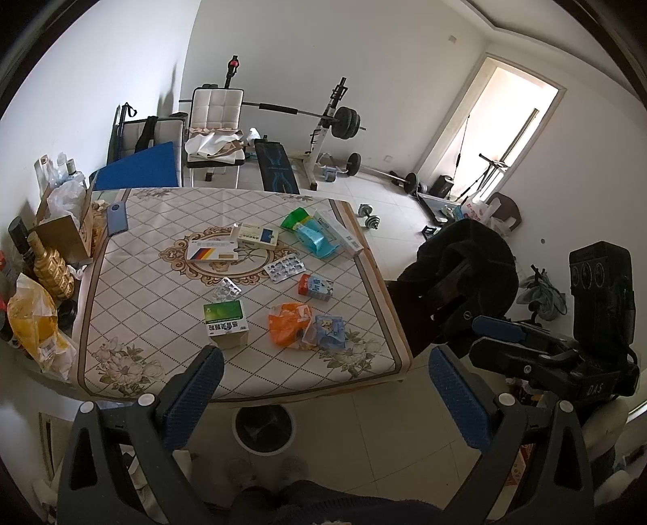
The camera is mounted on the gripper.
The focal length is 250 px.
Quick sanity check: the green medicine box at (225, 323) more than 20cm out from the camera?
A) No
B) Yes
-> B) Yes
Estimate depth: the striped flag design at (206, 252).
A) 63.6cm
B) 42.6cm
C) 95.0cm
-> A) 63.6cm
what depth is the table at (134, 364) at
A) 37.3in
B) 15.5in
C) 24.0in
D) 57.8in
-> B) 15.5in
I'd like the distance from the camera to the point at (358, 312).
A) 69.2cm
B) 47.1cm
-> A) 69.2cm
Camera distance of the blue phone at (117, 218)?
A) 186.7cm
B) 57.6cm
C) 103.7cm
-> B) 57.6cm
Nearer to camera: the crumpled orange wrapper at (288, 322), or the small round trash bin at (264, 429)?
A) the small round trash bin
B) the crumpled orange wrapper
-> B) the crumpled orange wrapper
